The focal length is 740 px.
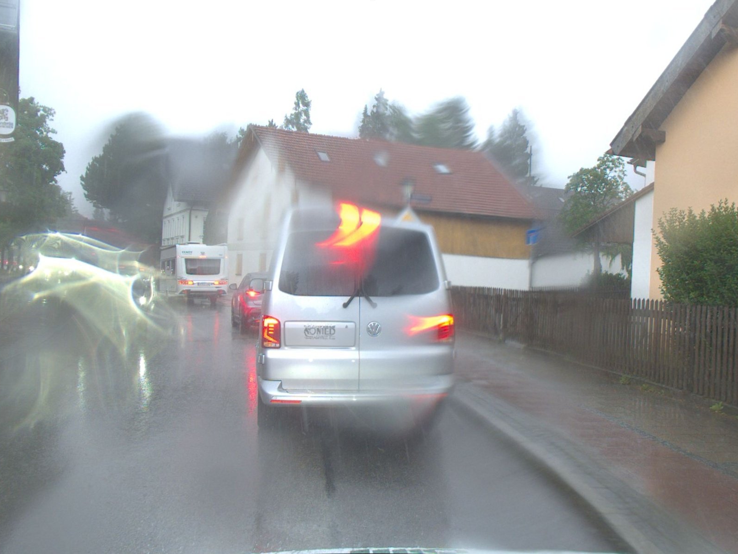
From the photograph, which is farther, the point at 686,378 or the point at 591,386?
the point at 591,386

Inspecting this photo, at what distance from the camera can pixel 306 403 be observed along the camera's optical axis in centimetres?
655

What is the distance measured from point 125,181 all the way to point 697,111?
72203mm

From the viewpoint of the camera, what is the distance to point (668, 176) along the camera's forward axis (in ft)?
46.7

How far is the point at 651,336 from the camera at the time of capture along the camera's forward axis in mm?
9822

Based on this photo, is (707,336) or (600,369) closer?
(707,336)

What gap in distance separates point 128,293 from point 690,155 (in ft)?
43.8

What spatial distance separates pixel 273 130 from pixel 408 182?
8.38 metres

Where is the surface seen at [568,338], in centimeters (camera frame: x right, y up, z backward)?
(325, -95, -1214)

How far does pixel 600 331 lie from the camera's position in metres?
11.2

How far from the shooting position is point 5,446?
6699mm

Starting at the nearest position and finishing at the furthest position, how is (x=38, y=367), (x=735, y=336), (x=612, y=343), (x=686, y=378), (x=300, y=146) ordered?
(x=735, y=336) < (x=686, y=378) < (x=612, y=343) < (x=38, y=367) < (x=300, y=146)

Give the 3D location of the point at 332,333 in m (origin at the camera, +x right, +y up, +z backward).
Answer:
(-0.32, -0.48, -6.63)

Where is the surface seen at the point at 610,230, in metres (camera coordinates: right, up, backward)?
(9.21, 1.71, -28.34)

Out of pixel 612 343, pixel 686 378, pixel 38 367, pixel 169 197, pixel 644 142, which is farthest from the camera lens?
pixel 169 197

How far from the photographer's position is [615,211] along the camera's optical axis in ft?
92.6

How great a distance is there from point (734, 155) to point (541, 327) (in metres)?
4.37

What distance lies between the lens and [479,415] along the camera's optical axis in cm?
663

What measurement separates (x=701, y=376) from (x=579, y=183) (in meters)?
26.0

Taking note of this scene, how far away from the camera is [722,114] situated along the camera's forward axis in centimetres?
1312

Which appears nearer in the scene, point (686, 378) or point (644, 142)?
point (686, 378)

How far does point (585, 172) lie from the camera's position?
34286mm

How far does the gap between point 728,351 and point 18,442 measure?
730 cm
